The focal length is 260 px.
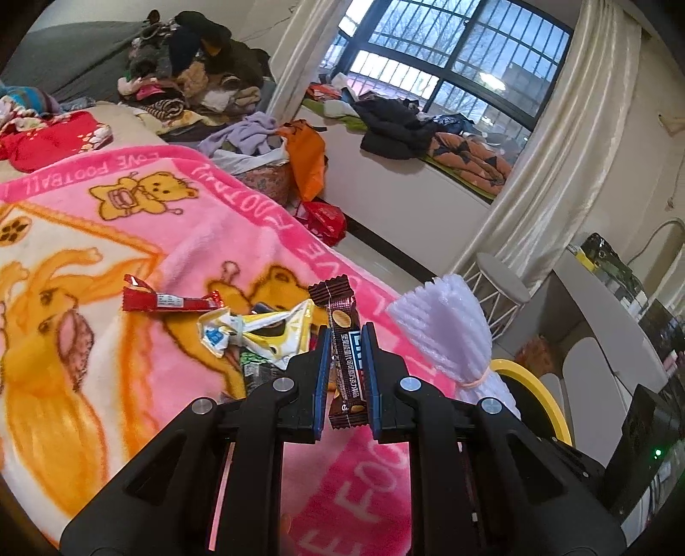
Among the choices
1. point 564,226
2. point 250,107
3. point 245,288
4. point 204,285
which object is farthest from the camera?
point 250,107

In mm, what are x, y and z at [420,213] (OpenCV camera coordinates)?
(458, -348, 1477)

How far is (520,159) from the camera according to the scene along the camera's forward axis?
3.134ft

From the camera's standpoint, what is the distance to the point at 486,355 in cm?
14.7

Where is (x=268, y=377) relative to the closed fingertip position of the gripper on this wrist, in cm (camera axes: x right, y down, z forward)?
(-6.5, 5.8, 8.3)

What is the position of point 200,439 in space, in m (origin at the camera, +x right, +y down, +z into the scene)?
(-0.036, 0.042, 0.049)

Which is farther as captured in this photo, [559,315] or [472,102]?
[472,102]

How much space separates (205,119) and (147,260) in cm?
140.8

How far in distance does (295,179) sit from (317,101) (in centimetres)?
64.1

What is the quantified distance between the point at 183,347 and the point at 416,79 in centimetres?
245.6

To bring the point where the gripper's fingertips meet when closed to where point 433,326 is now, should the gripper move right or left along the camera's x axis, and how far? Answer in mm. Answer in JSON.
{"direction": "right", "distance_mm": 57}

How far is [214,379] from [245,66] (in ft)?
5.851

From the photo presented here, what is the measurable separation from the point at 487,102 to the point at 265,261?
7.295 feet

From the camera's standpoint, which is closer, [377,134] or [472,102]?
[377,134]

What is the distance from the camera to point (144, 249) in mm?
271

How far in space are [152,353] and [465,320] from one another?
0.805 feet

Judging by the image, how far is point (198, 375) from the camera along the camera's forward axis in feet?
0.631

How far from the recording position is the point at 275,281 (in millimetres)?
338

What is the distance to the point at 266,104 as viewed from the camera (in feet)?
4.724

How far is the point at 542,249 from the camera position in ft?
3.610

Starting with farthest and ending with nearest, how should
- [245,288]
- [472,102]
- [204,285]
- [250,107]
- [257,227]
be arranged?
[472,102], [250,107], [257,227], [245,288], [204,285]

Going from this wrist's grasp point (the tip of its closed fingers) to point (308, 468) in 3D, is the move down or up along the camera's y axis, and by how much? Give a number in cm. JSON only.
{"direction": "down", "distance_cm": 12.6}

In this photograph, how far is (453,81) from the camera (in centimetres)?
160.7

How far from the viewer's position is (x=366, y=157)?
1.508m

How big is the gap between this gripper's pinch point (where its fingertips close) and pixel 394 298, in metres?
0.299

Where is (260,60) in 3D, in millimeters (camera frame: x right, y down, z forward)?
(-575, -1488, 1338)

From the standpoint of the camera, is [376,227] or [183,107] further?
[376,227]
